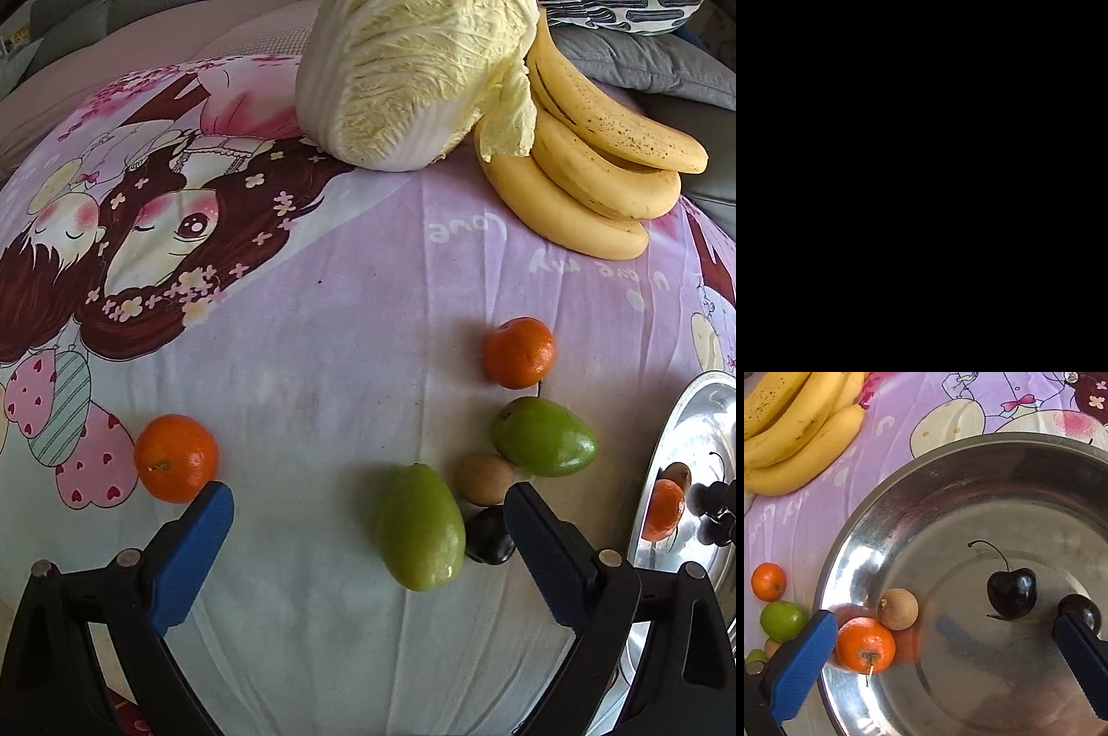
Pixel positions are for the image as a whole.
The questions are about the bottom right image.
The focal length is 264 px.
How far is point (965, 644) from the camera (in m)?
0.145
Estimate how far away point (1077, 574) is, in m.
0.133
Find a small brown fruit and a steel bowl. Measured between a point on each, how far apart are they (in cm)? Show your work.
Small brown fruit: pixel (897, 609), depth ≈ 14.4 cm
Steel bowl: pixel (1025, 455), depth ≈ 13.5 cm
Difference across the image ≈ 11.2 cm
Depth difference = 14.4 − 13.5 = 0.9 cm
Straight-line distance = √(difference across the image² + depth difference²) = √(11.2² + 0.9²) = 11.2 cm
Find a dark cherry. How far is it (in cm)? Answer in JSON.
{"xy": [1010, 592], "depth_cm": 12.5}
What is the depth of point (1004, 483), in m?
0.152
